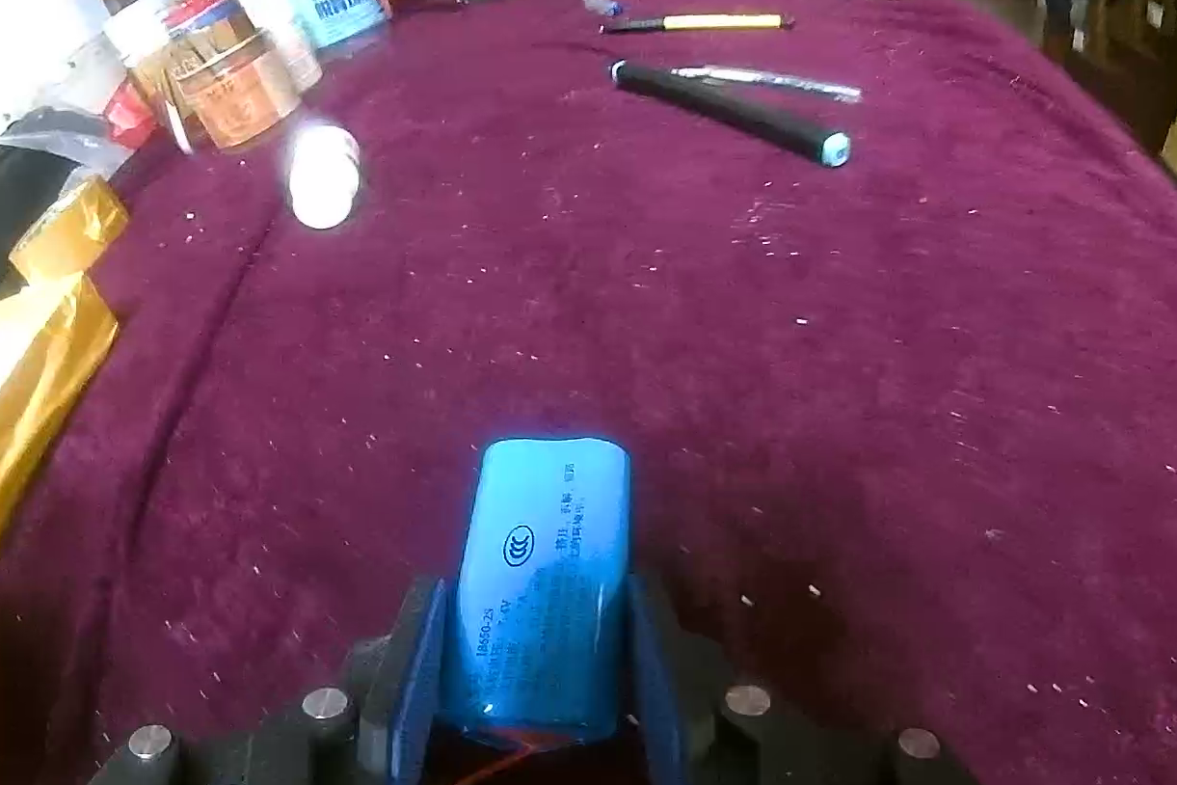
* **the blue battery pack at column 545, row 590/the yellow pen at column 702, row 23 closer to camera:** blue battery pack
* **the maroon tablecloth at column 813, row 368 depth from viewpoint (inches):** 5.9
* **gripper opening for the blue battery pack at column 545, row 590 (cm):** 3.4
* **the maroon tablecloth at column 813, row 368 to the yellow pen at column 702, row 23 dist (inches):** 12.8
